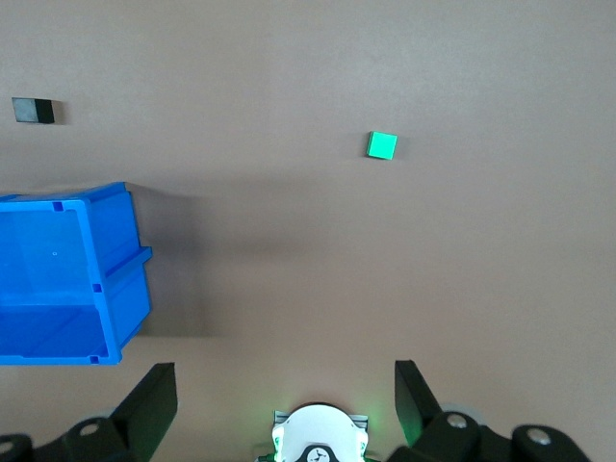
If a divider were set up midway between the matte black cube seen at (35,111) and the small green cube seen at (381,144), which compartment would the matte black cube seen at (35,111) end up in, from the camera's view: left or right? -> Left
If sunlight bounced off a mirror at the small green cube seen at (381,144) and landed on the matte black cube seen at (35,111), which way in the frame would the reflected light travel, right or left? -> Left
